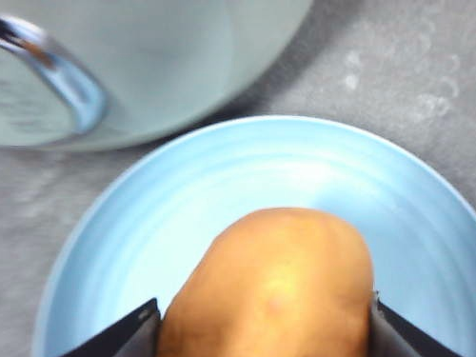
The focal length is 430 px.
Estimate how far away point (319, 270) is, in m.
0.111
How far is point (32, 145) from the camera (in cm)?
18.1
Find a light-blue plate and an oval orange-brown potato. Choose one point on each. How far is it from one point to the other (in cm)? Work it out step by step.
Light-blue plate: pixel (136, 245), depth ≈ 21.1 cm
Oval orange-brown potato: pixel (264, 337), depth ≈ 9.8 cm
Offset across the image ≈ 6.4 cm
Depth offset = 21.1 - 9.8 = 11.3 cm
Straight-line distance = sqrt(offset across the image^2 + depth offset^2) = sqrt(6.4^2 + 11.3^2) = 13.0 cm
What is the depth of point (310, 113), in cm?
23.0
